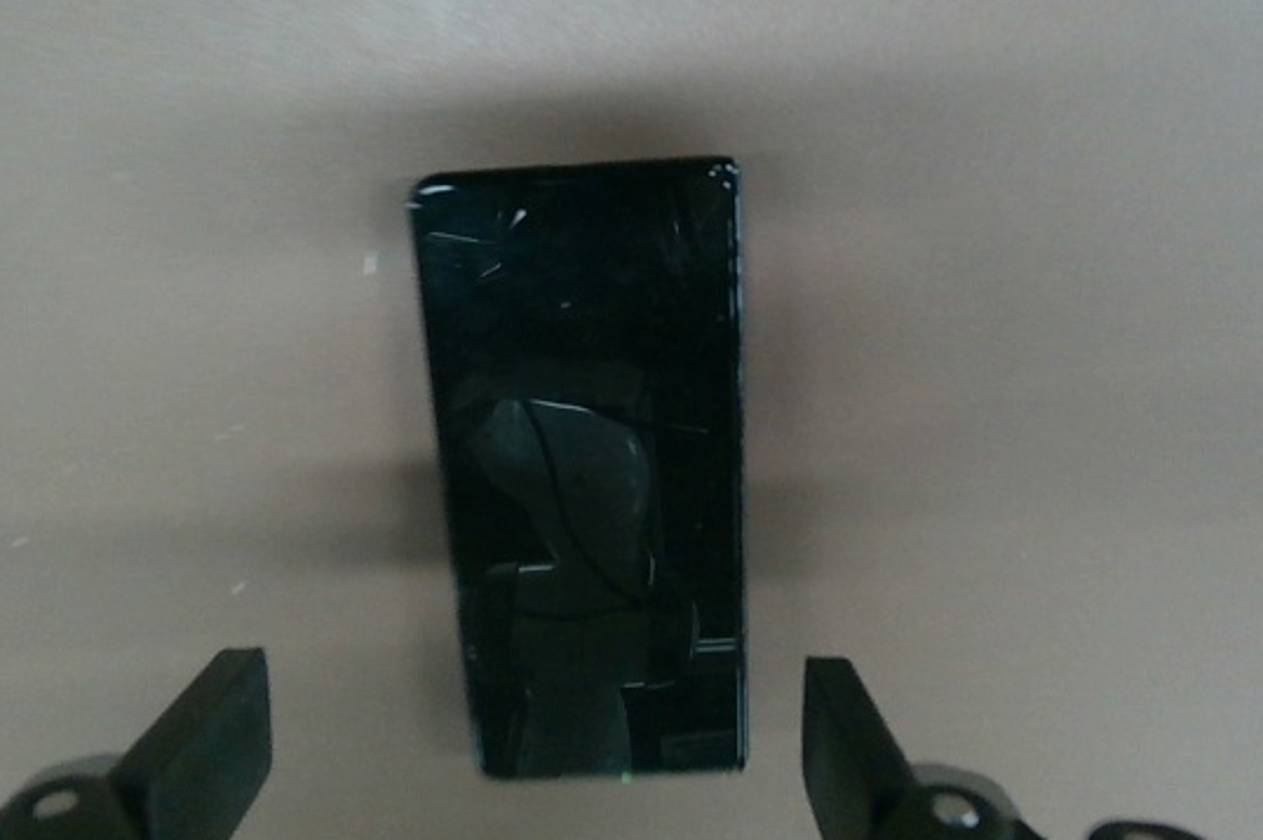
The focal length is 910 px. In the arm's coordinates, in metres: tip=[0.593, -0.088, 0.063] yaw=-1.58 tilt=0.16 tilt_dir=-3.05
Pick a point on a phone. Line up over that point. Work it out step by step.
Phone: pixel (583, 458)
Where the gripper would land: (550, 563)
Error right in the picture ≈ 0.008 m
Error up in the picture ≈ 0.025 m
Picture right, in the arm's axes = (cos(yaw), sin(yaw)) = (cos(-1.58), sin(-1.58)) = (-0.009, -1.000)
Picture up, in the arm's axes = (-sin(yaw), cos(yaw)) = (1.000, -0.009)
Move = error right · picture right + error up · picture up = 0.008 · (-0.009, -1.000) + 0.025 · (1.000, -0.009) = (0.025, -0.008) m
New position = tip + move = (0.593, -0.088) + (0.025, -0.008) = (0.618, -0.096) m
Length of the move = √(0.025² + (-0.008)²) = 0.026 m
Already lined up (within 0.02 m)? 0.026 ≥ 0.02, so no
